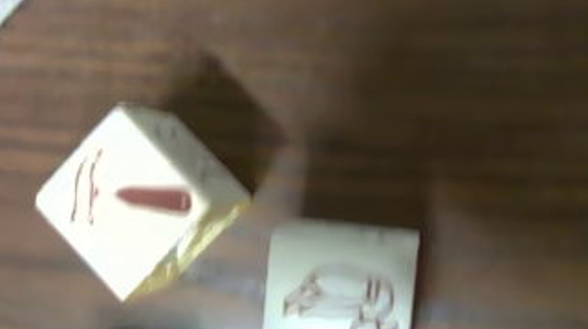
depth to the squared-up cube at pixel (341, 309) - 11.9 centimeters
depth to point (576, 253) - 13.6 centimeters
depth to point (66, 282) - 16.6 centimeters
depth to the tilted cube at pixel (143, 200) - 12.9 centimeters
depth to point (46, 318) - 16.8 centimeters
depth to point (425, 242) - 14.4 centimeters
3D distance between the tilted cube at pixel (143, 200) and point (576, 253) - 10.0 centimeters
